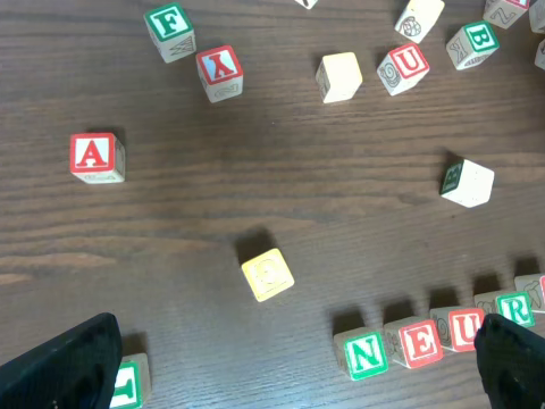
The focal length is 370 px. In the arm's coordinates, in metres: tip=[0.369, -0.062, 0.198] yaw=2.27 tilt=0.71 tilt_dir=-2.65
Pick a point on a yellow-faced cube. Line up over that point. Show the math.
Yellow-faced cube: pixel (268, 276)
Spot straight below the gripper: (247, 307)
Offset right in the image ≈ 0.013 m
Offset up in the image ≈ 0.023 m
Image right, in the arm's axes = (cos(yaw), sin(yaw)) = (cos(2.27), sin(2.27)) = (-0.644, 0.765)
Image up, in the arm's axes = (-sin(yaw), cos(yaw)) = (-0.765, -0.644)
Move = offset right × image right + offset up × image up = 0.013 × (-0.644, 0.765) + 0.023 × (-0.765, -0.644) = (-0.026, -0.005) m
Goal = tip + move = (0.369, -0.062) + (-0.026, -0.005) = (0.343, -0.067) m
Length of the move = √((-0.026)² + (-0.005)²) = 0.026 m
Lined up before moving (within 0.02 m)? 0.026 ≥ 0.02, so no
